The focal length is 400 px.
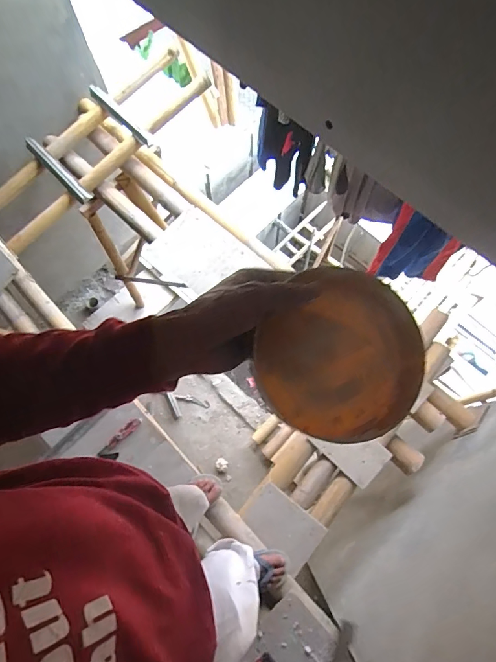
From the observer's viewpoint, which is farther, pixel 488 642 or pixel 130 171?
pixel 130 171

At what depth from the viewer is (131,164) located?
6.237 feet

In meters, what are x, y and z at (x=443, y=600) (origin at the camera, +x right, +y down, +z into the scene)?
(0.455, 0.624, 0.921)

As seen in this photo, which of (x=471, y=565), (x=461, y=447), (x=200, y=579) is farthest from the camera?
(x=461, y=447)

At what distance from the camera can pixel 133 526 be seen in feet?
1.348

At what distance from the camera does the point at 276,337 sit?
1.154ft

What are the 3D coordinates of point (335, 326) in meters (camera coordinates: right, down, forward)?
(0.079, -0.004, 0.360)

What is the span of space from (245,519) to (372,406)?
115.2 cm

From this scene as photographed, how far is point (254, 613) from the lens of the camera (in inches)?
33.66

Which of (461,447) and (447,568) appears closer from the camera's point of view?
(447,568)

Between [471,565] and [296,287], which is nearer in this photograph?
[296,287]

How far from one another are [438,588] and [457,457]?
59.1 cm

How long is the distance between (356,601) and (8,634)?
130.0 centimetres

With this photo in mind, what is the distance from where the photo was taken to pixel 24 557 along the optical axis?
24.7 cm

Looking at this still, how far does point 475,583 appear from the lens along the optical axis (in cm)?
88.0

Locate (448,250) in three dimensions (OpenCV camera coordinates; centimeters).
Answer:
(97.6, -39.3, 193.3)

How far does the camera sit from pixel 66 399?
12.68 inches

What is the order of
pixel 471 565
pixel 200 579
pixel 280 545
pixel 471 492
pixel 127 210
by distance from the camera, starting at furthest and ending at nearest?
pixel 127 210 > pixel 280 545 > pixel 471 492 > pixel 471 565 > pixel 200 579

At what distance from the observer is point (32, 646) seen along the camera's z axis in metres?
0.224

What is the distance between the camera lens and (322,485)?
1397 mm

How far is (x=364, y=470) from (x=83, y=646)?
1.257m

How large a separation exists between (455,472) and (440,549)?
0.339 m

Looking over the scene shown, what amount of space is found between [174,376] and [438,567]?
1.081 metres
